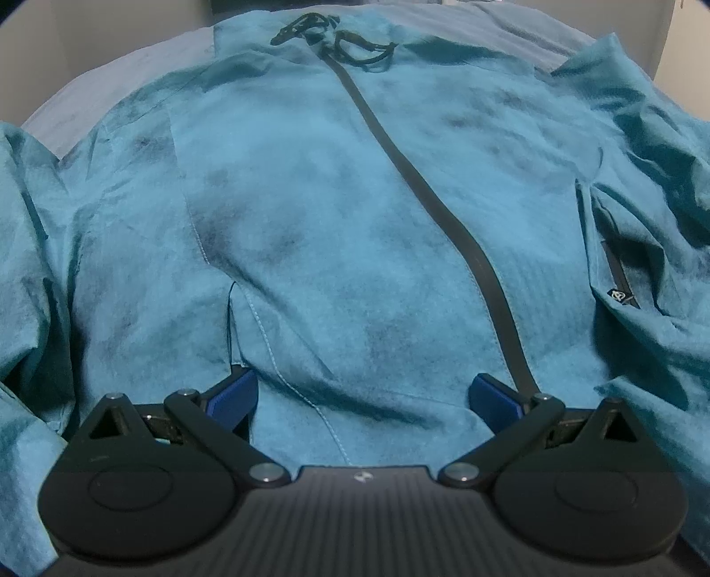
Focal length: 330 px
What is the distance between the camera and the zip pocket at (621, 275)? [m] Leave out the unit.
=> 0.183
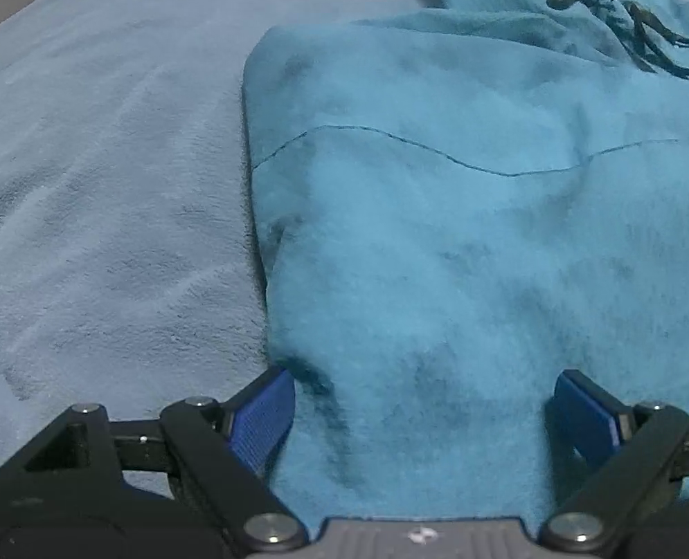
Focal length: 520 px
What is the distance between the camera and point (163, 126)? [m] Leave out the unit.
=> 0.316
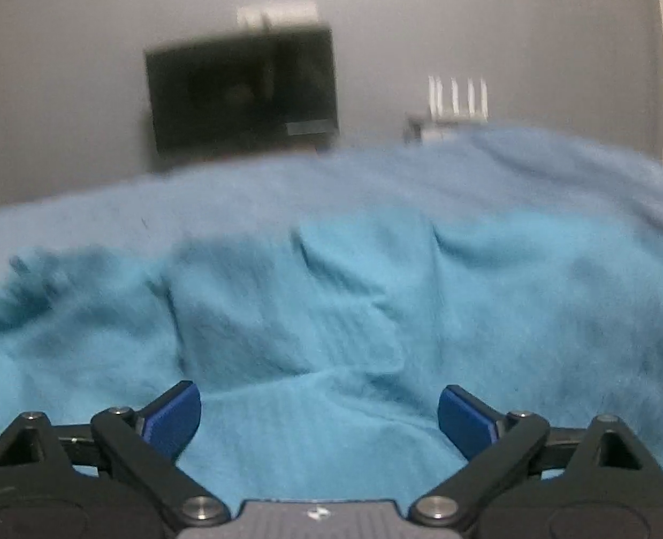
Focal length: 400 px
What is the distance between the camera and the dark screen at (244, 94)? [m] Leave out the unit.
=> 1.593
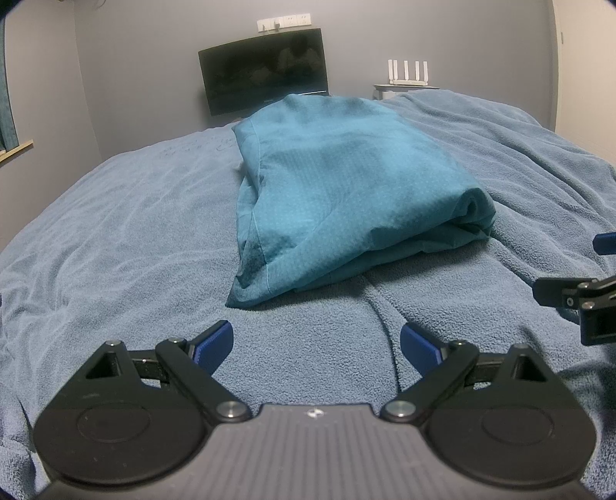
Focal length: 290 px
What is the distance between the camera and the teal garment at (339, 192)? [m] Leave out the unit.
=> 0.286
